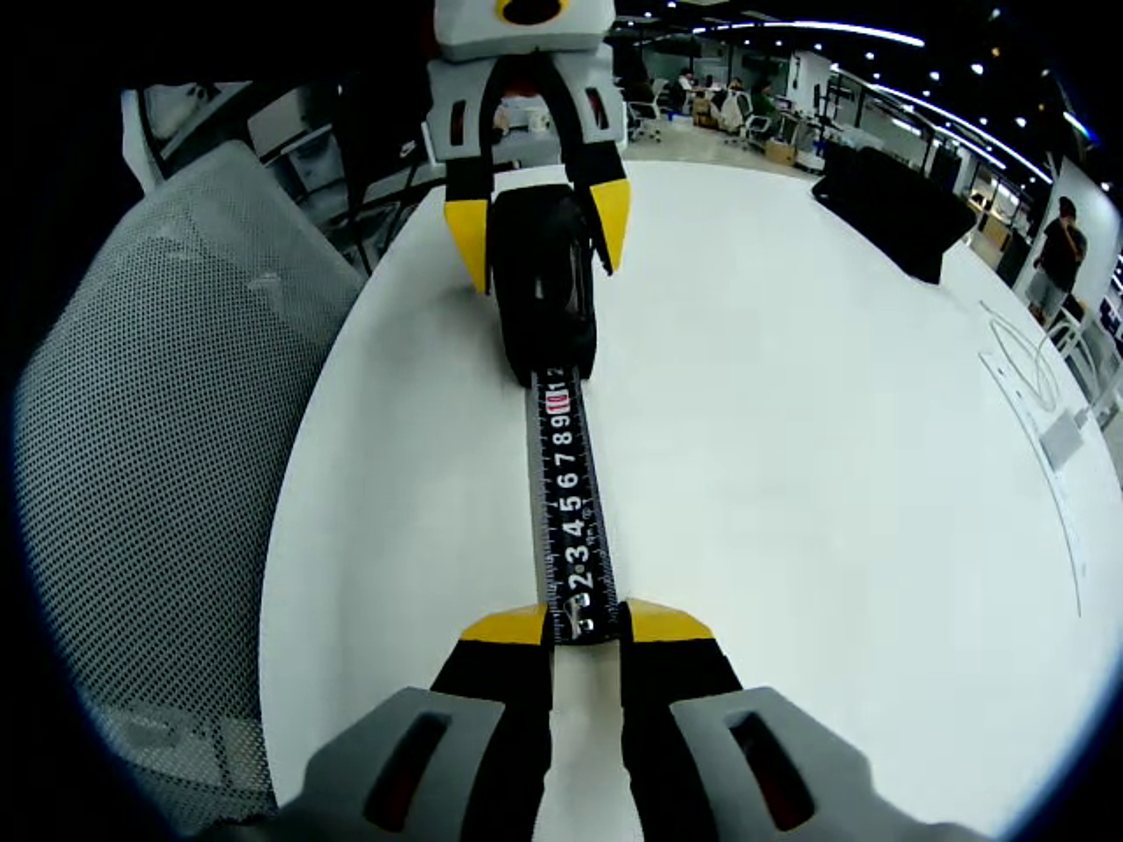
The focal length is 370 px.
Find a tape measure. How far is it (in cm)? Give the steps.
Location: (571, 535)
Opposite edges: (539, 511), (599, 501)
Size in pixels = sqrt((599 - 539)**2 + (511 - 501)**2) = 61 px
Real size ~ 2.3 cm
Distance from the camera = focal length * real size / size in pixels = 370 * 2.3 / 61 = 14.0 cm
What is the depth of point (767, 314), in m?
0.215
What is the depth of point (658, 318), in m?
0.213
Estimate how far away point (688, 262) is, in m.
0.254
